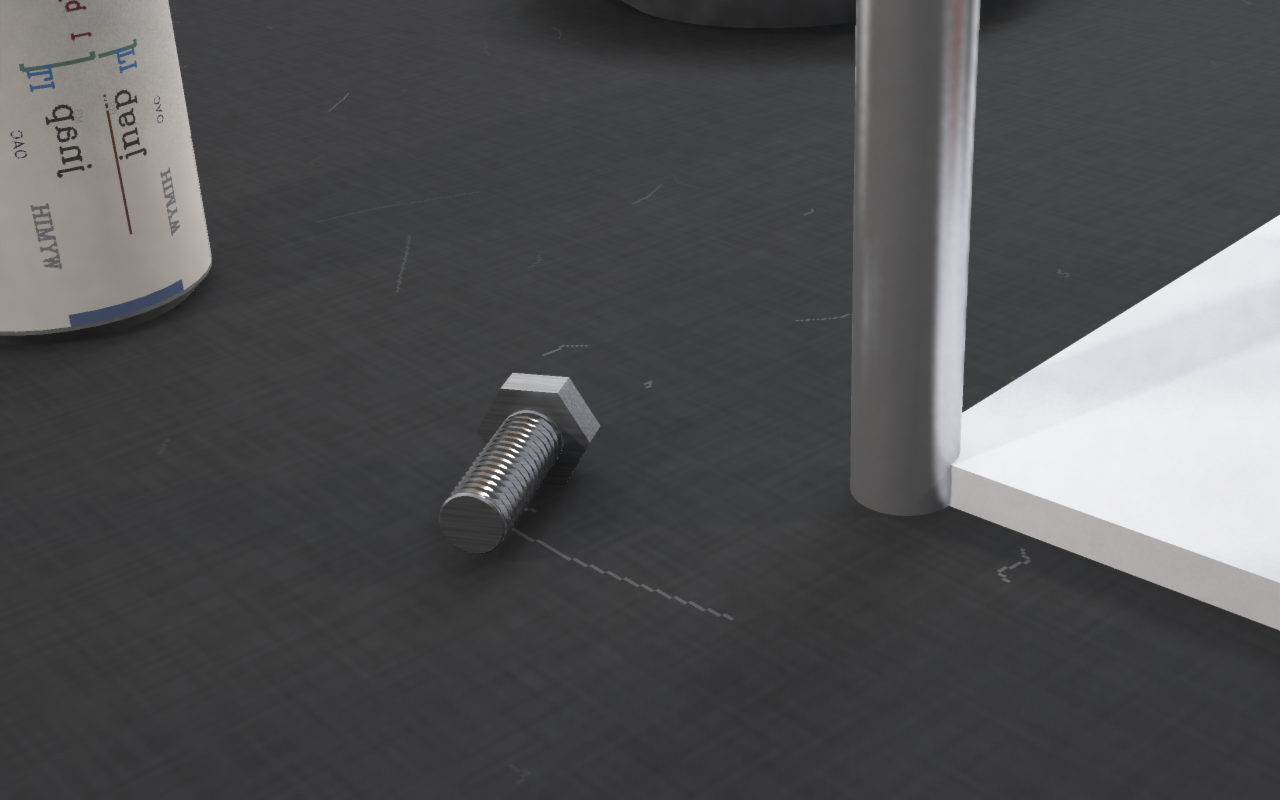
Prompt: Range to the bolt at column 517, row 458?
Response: Looking through the camera, the bolt at column 517, row 458 is about 28.5 cm away.

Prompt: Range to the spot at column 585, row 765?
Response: Looking through the camera, the spot at column 585, row 765 is about 23.2 cm away.

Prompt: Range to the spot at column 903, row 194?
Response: Looking through the camera, the spot at column 903, row 194 is about 26.3 cm away.

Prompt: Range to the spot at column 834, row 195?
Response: Looking through the camera, the spot at column 834, row 195 is about 43.7 cm away.

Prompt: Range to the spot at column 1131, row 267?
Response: Looking through the camera, the spot at column 1131, row 267 is about 38.4 cm away.

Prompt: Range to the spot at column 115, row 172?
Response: Looking through the camera, the spot at column 115, row 172 is about 36.1 cm away.

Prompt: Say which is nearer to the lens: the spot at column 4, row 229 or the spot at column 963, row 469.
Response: Comparing the spot at column 4, row 229 and the spot at column 963, row 469, the smaller distance from the camera belongs to the spot at column 963, row 469.

